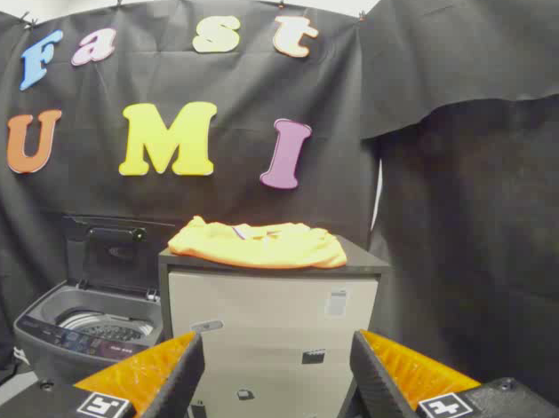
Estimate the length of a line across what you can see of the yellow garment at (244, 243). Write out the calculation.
Actual size ~ 28.8 cm
Edge pixels: (173, 238), (343, 250)
Size in the image = sqrt((343 - 173)**2 + (250 - 238)**2) = 170 px
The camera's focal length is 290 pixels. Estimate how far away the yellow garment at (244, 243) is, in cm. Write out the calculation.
Depth = focal length * actual size / size in the image = 290 * 28.8 / 170 = 49.1 cm
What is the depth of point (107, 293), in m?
0.678
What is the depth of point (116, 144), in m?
0.903
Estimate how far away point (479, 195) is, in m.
0.569
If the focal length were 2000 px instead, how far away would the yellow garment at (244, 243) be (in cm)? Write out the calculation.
Depth = focal length * actual size / size in the image = 2000 * 28.8 / 170 = 338.8 cm
